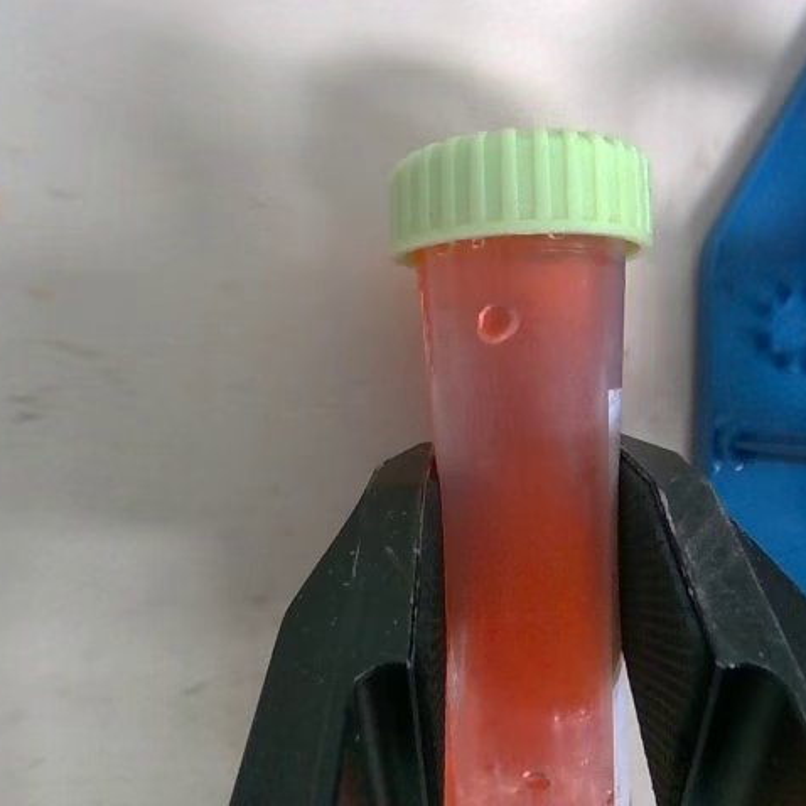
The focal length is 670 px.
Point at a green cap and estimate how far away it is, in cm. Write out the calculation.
Position in the image: (540, 181)
Endpoints: (392, 195), (648, 188)
Apparent size = √((648 - 392)² + (195 - 188)²) = 256 px
Real size ≈ 3.1 cm
Distance = focal length × real size / apparent size = 670 × 3.1 / 256 = 8.1 cm
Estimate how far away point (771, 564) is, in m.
0.066
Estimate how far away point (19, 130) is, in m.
0.099
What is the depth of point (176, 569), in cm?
10.3
